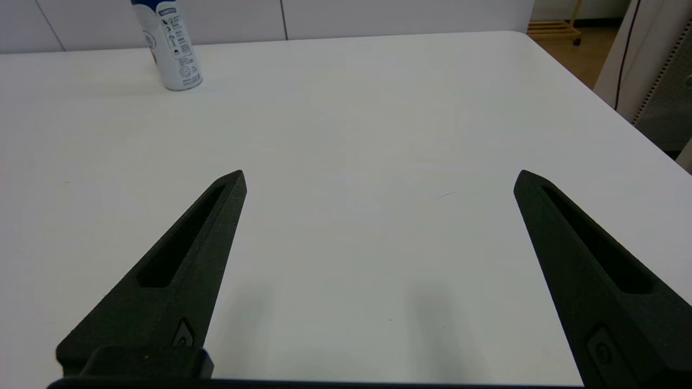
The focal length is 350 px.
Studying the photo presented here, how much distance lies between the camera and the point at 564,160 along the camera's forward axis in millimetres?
294

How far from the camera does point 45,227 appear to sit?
10.20 inches

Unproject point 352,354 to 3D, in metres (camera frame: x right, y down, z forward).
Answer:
(0.003, 0.078, 0.173)

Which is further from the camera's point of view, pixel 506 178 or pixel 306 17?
pixel 306 17

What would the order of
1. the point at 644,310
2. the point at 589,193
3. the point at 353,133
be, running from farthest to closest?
the point at 353,133
the point at 589,193
the point at 644,310

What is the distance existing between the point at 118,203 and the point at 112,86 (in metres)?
0.30

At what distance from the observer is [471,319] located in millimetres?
185

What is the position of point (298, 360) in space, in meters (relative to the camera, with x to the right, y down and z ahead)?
(-0.024, 0.081, 0.172)

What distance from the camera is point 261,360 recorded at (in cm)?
17.3

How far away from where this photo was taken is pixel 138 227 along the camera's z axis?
254 millimetres

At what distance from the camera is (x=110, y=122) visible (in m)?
0.40

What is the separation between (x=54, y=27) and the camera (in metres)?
0.59

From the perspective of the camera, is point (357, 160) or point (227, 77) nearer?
point (357, 160)

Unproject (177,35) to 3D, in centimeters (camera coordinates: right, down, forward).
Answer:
(-19.4, -18.4, 39.7)

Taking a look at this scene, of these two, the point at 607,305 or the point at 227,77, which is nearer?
the point at 607,305

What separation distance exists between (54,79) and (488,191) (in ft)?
2.05

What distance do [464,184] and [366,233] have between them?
93mm

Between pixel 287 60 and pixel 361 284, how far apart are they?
16.99 inches

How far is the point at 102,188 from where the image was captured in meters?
0.29

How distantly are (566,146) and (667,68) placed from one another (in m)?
1.45

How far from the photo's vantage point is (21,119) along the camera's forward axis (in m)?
0.41

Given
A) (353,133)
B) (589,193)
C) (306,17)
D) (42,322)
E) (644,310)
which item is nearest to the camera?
(644,310)

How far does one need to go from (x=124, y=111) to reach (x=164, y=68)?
70 millimetres
